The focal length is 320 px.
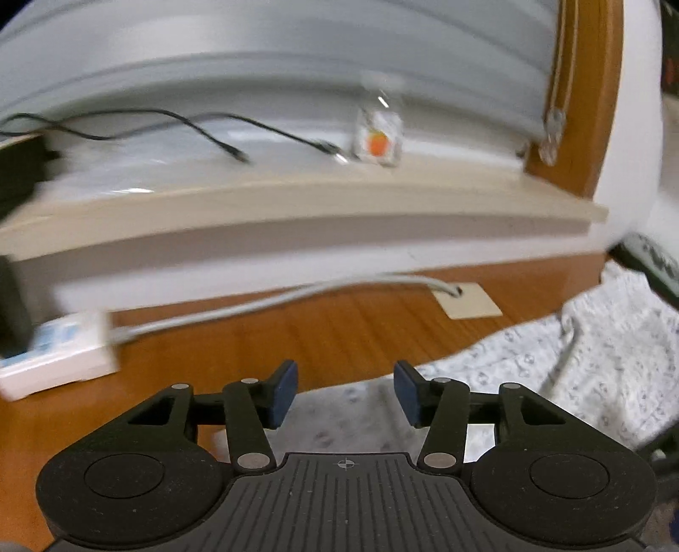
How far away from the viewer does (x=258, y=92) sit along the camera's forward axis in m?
0.25

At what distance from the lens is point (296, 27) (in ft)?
0.72

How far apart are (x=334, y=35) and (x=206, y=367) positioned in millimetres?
310

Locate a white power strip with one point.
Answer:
(55, 356)

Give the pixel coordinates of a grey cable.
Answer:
(272,302)

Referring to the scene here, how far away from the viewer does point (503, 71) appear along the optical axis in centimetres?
31.6

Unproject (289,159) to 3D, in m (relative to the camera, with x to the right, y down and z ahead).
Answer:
(-0.048, -0.109, 0.256)

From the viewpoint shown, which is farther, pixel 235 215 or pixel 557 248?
pixel 557 248

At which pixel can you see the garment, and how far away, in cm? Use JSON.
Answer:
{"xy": [594, 364], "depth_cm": 22.1}

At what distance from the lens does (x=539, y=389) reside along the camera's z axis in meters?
0.20

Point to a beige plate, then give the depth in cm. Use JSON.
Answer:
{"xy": [467, 301], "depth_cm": 31.6}

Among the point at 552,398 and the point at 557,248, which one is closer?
the point at 552,398

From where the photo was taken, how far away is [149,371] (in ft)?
0.64

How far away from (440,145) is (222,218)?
0.31 m

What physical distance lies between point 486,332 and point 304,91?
287 mm

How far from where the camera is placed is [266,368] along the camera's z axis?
218mm

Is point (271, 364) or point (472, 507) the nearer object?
point (472, 507)

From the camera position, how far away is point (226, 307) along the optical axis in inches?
10.41

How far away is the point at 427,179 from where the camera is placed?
0.27 meters

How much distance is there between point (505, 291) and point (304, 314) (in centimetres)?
23.5

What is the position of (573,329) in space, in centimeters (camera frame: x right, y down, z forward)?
(24.0, 4.5, 27.4)
